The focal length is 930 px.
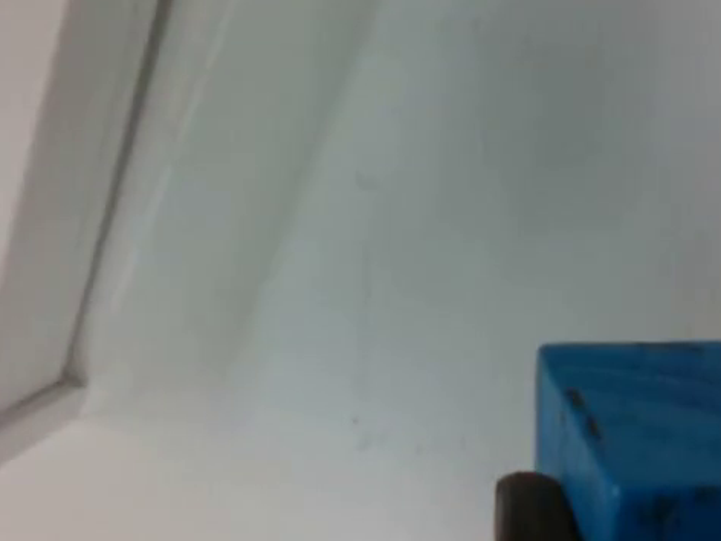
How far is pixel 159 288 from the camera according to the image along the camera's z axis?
28.6 cm

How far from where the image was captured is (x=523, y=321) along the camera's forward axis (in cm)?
28.0

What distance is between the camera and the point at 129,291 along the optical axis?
0.286m

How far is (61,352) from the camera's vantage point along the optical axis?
0.903ft

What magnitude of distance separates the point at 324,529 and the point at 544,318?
0.302 ft

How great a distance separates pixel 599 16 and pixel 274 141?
10.6cm

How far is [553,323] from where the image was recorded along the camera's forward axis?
0.918 feet

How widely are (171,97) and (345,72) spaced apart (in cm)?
5.3

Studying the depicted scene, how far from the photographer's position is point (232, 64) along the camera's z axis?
11.33 inches

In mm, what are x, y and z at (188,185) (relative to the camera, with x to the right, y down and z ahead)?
(-52, -26, 287)

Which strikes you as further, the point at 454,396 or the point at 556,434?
the point at 454,396

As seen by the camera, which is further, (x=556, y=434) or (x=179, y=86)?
(x=179, y=86)

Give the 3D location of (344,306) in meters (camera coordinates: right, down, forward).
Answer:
(-0.005, 0.011, 0.283)

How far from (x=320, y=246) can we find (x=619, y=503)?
204mm

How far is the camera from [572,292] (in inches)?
11.03

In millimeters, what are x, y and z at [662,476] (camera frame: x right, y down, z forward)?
(28, 19, 87)

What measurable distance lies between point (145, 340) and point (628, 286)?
147 millimetres

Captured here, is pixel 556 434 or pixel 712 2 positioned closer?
pixel 556 434

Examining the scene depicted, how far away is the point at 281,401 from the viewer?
0.282 metres

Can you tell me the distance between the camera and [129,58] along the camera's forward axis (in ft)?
0.912

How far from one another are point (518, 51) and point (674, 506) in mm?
219
